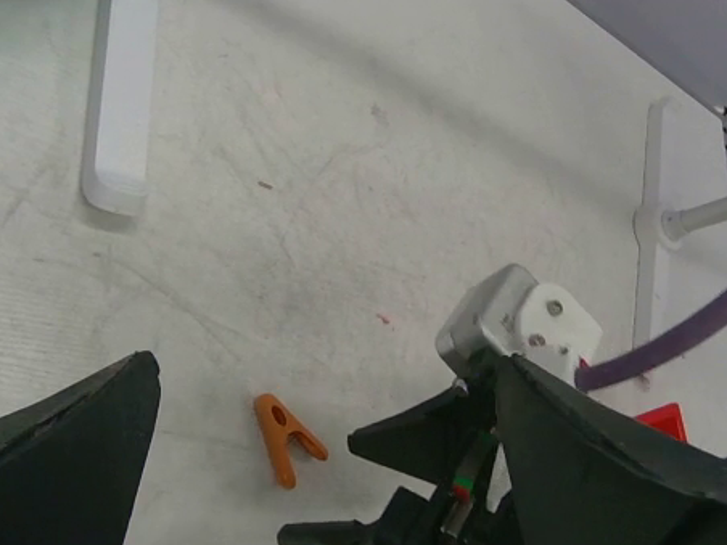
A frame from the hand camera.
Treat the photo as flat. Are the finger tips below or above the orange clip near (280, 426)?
Above
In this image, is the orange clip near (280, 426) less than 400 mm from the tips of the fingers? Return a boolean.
True
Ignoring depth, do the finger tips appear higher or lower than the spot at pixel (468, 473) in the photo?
Higher
